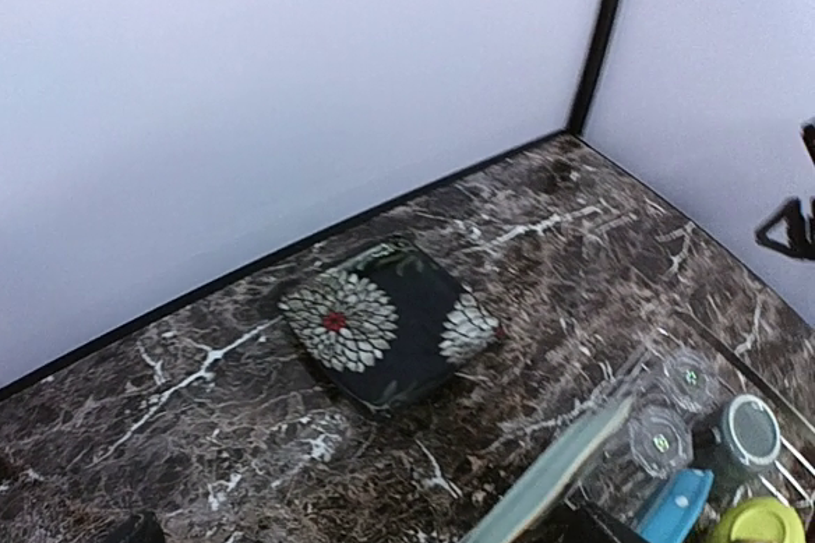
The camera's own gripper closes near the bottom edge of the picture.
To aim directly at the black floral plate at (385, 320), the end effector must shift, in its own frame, down.
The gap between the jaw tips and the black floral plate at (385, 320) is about 45cm.
